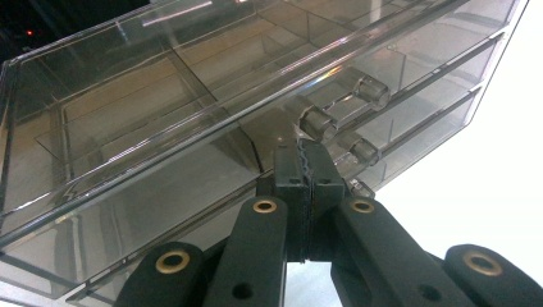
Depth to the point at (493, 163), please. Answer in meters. Depth: 0.172 m.
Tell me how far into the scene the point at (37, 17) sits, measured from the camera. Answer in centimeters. Roughly 111.6 cm.
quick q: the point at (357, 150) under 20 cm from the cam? Yes
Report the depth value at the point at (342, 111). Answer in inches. It's 3.8 in away.
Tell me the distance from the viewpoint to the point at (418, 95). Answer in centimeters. It's about 13.5 cm away.
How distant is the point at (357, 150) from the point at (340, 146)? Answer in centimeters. Looks like 1.1 cm.
